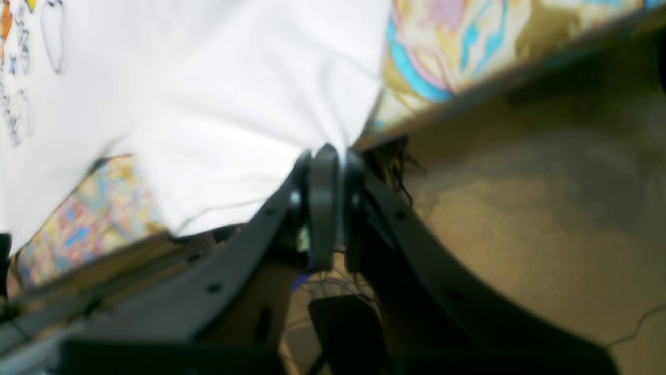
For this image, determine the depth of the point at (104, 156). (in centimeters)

approx. 22.1cm

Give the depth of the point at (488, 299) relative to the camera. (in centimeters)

approx. 5.5cm

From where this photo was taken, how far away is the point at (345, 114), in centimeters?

approx. 11.6cm

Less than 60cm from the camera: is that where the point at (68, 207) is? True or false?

true

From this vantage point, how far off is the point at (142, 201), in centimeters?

approx. 20.9cm

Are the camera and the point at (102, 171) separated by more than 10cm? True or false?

true

